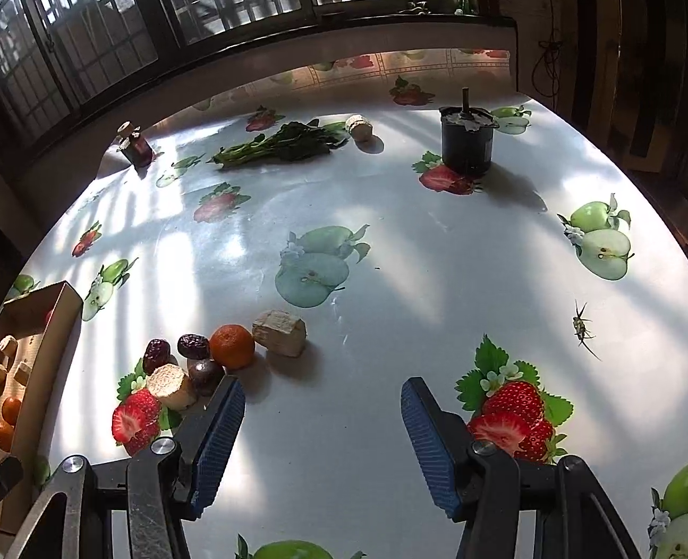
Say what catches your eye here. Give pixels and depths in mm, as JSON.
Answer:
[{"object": "pale cylinder chunk", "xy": [171, 385], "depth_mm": 192}, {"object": "pale blocky wedge", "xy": [285, 332], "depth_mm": 204}, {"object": "dark cylindrical pot", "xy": [467, 142], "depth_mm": 301}, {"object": "glossy fruit-printed tablecloth", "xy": [380, 275], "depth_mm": 254}, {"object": "dark round plum-like fruit", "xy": [205, 372], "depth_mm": 198}]

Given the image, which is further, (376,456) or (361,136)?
(361,136)

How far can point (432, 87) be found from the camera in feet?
1.610

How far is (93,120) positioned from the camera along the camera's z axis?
1.072m

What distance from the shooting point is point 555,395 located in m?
0.165

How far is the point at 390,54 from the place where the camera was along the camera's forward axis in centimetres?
46.7

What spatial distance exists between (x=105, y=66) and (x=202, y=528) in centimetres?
191.4

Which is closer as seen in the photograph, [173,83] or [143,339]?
[143,339]

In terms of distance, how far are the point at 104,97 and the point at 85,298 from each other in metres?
1.488

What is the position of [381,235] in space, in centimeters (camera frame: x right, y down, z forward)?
(3.3, -3.9, 28.3)

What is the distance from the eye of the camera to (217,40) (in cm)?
101.1

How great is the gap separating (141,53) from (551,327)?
178.1 centimetres

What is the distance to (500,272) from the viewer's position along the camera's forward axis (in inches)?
9.26

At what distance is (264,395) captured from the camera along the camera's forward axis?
7.95 inches

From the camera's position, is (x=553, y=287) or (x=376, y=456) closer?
(x=376, y=456)

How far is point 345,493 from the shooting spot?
0.504ft

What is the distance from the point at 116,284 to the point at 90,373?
116 millimetres

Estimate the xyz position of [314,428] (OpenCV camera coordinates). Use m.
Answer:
(-0.017, 0.090, 0.183)
